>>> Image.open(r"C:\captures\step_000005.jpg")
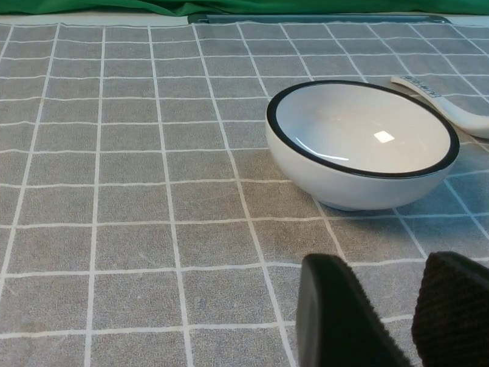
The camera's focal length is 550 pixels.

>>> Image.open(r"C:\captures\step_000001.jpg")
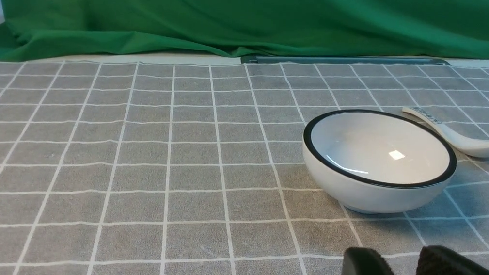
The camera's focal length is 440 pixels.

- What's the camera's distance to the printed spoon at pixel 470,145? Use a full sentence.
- In this image, the depth of the printed spoon at pixel 470,145 is roughly 423 mm.
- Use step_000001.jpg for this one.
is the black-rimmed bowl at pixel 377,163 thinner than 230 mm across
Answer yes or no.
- yes
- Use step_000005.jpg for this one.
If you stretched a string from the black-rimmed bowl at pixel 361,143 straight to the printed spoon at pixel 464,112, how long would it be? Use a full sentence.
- The direct distance between the black-rimmed bowl at pixel 361,143 and the printed spoon at pixel 464,112 works out to 136 mm.
